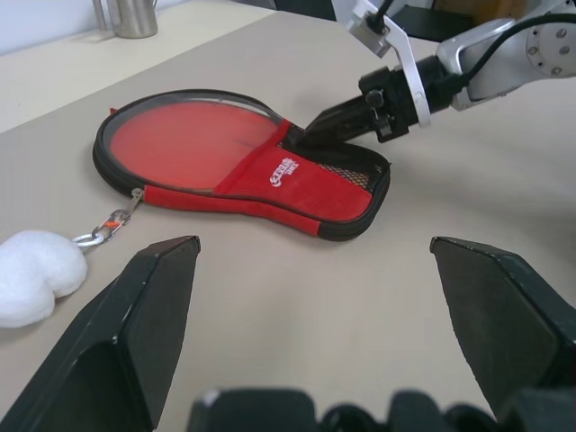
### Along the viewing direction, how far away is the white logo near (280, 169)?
319 mm

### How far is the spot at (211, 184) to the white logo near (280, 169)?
62 mm

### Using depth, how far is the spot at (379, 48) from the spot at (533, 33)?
113 mm

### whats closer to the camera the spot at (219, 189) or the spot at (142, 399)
the spot at (142, 399)

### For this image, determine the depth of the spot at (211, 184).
307 mm

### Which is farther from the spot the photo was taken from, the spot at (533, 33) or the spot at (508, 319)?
the spot at (533, 33)

